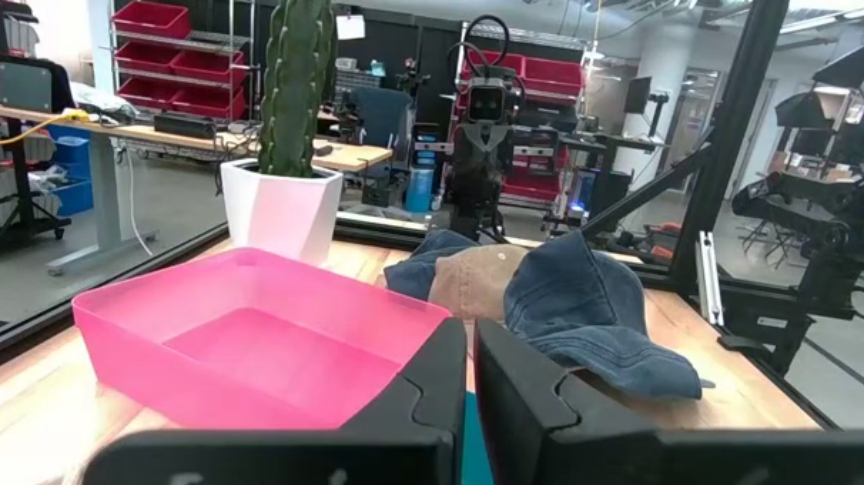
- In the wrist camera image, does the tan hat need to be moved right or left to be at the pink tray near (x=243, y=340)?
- Left
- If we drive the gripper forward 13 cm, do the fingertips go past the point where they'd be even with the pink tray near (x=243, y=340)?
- Nope
